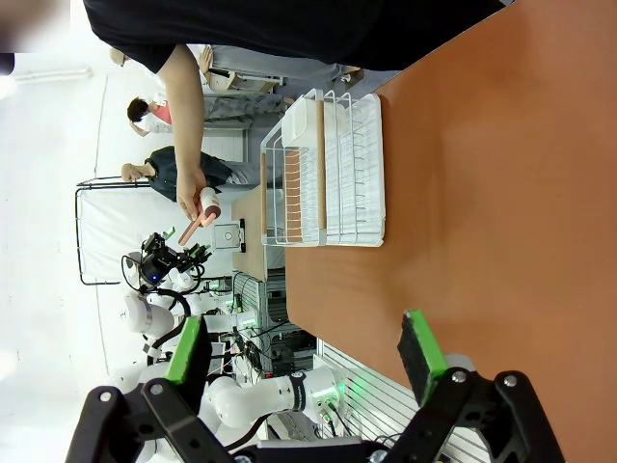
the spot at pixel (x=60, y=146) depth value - 249.8 cm.
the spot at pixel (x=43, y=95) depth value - 241.3 cm.
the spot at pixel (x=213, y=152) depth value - 333.3 cm.
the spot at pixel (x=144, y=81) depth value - 283.8 cm.
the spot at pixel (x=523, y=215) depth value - 39.1 cm.
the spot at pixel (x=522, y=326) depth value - 38.9 cm.
